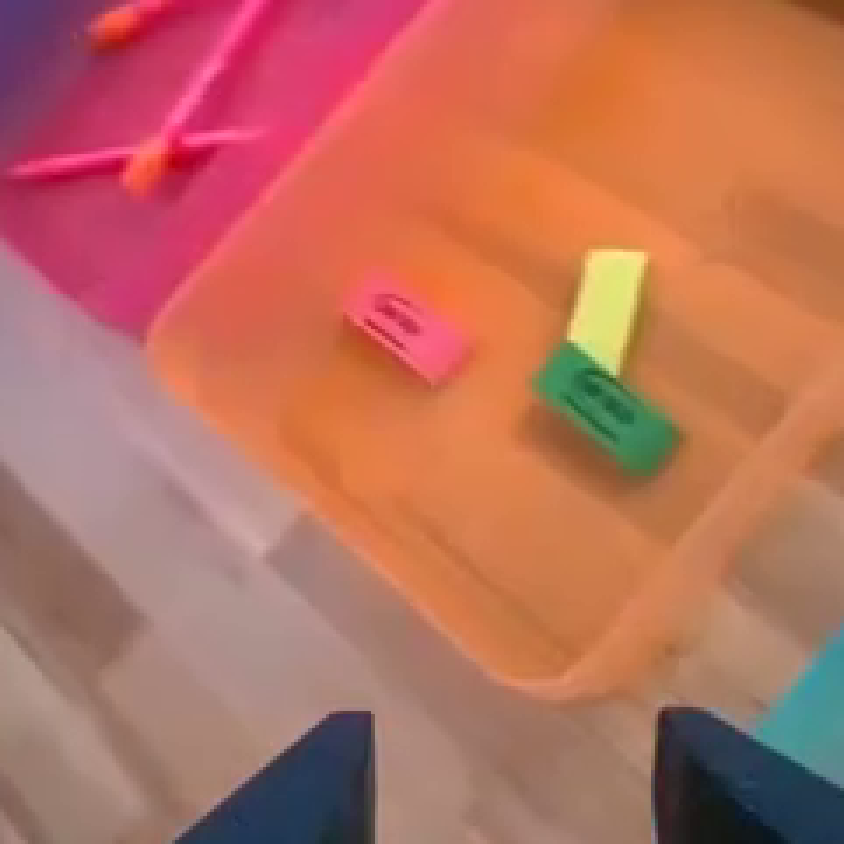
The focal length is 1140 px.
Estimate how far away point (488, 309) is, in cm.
40.5
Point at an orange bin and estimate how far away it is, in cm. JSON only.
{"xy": [775, 106], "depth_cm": 38.8}
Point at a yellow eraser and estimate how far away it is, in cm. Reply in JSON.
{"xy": [614, 278], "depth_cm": 38.3}
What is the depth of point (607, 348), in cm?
37.5
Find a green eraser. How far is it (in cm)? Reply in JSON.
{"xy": [583, 390], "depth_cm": 36.7}
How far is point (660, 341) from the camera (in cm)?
37.9
